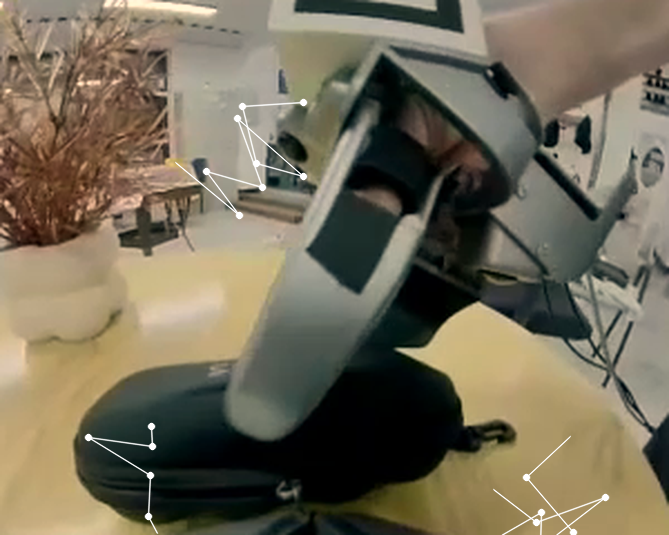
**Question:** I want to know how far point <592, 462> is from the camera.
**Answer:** 15.0 centimeters

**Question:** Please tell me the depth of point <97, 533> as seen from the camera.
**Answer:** 8.9 centimeters

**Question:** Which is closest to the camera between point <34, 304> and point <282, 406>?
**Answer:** point <282, 406>

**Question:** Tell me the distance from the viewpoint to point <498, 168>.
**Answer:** 9.5 centimeters

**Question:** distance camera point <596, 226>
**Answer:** 11.9 centimeters

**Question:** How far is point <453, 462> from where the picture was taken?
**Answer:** 15.1 centimeters

